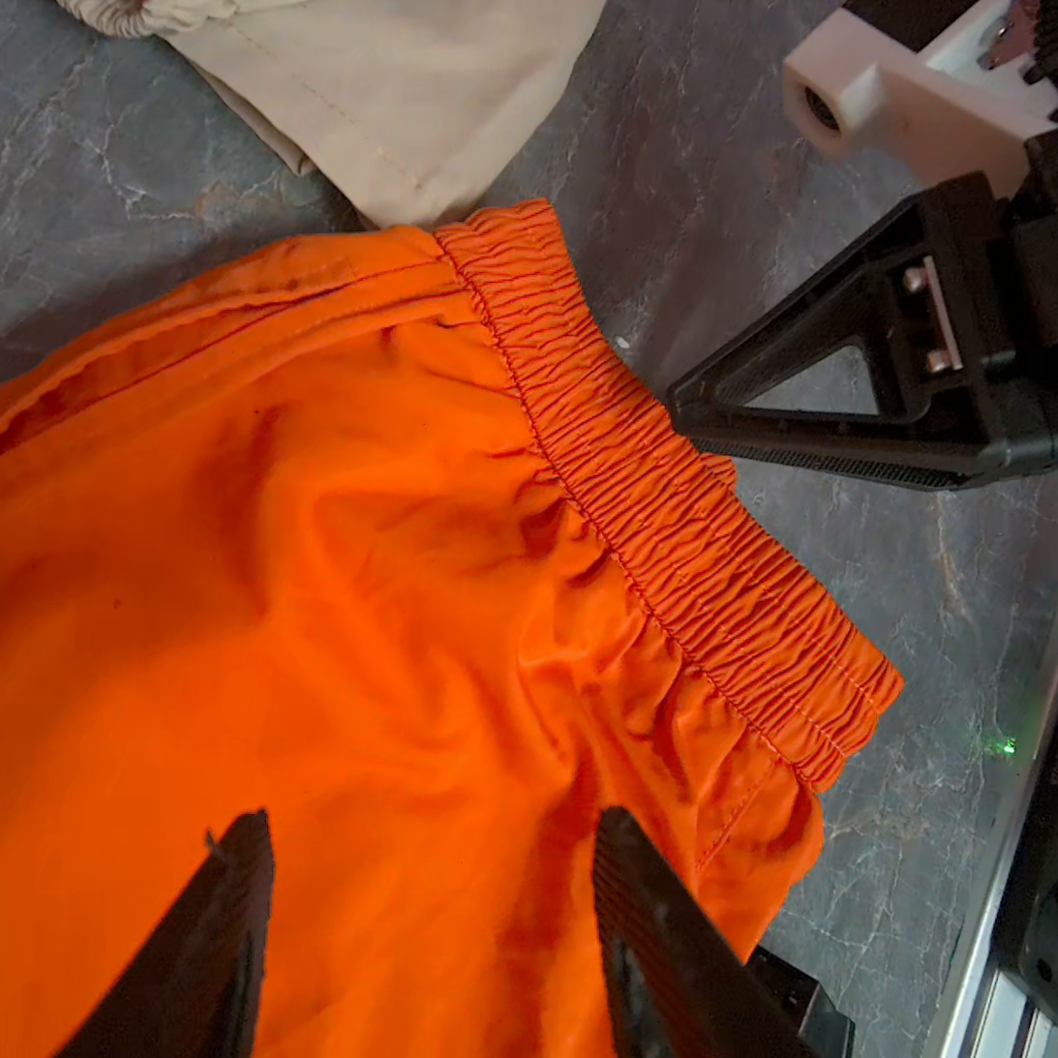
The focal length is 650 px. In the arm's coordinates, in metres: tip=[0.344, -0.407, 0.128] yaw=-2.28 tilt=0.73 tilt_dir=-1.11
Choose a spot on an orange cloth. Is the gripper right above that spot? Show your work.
Orange cloth: at (325, 558)
Where the gripper would land: (310, 734)
Gap right in the image ≈ 0.002 m
Gap up in the image ≈ 0.047 m
Image right, in the arm's axes = (cos(yaw), sin(yaw)) = (cos(-2.28), sin(-2.28)) = (-0.651, -0.759)
Image up, in the arm's axes = (-sin(yaw), cos(yaw)) = (0.759, -0.651)
Move = gap right · image right + gap up · image up = 0.002 · (-0.651, -0.759) + 0.047 · (0.759, -0.651) = (0.034, -0.032) m
Target = tip + move = (0.344, -0.407) + (0.034, -0.032) = (0.378, -0.439) m
Length of the move = √(0.034² + (-0.032)²) = 0.047 m
Lined up (within 0.02 m)? 0.047 ≥ 0.02, so no
